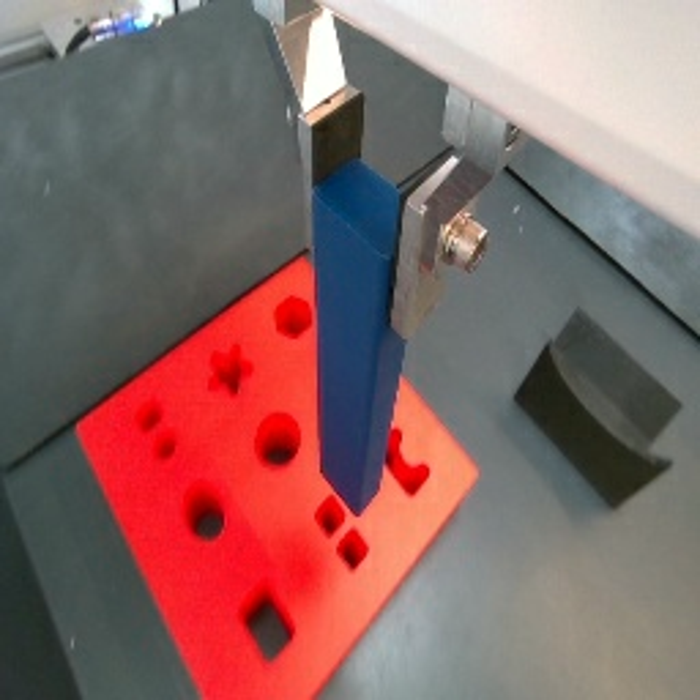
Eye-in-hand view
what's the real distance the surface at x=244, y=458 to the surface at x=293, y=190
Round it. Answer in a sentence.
The distance from the surface at x=244, y=458 to the surface at x=293, y=190 is 25 centimeters.
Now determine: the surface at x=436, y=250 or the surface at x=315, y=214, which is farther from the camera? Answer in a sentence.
Comparing how far the surface at x=436, y=250 and the surface at x=315, y=214 are from the camera, the farther is the surface at x=315, y=214.
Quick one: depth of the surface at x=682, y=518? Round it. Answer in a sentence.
The distance from the camera to the surface at x=682, y=518 comes out to 40 centimeters.
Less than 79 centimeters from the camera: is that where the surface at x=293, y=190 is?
Yes
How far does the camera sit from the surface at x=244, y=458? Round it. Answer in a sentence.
Relative to the camera, the surface at x=244, y=458 sits at a depth of 33 centimeters.
